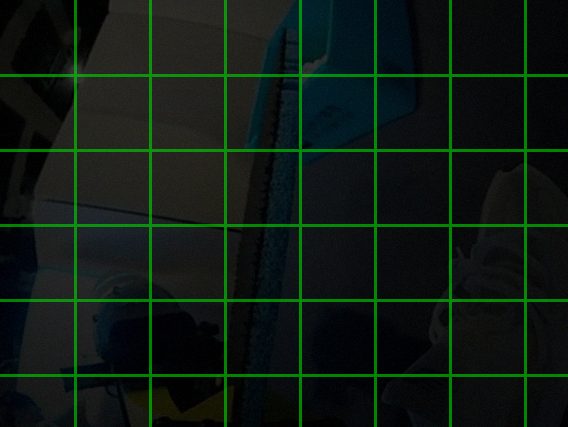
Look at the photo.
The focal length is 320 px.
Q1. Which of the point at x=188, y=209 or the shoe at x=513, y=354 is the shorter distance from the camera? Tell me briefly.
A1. The shoe at x=513, y=354 is closest.

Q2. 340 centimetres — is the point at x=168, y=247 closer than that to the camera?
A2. Yes.

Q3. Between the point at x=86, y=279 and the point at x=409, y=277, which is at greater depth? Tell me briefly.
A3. Looks like the point at x=86, y=279.

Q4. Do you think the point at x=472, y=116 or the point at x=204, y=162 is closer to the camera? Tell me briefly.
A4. I'd say the point at x=472, y=116.

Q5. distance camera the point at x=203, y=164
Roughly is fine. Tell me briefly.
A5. I'd say 186 centimetres.

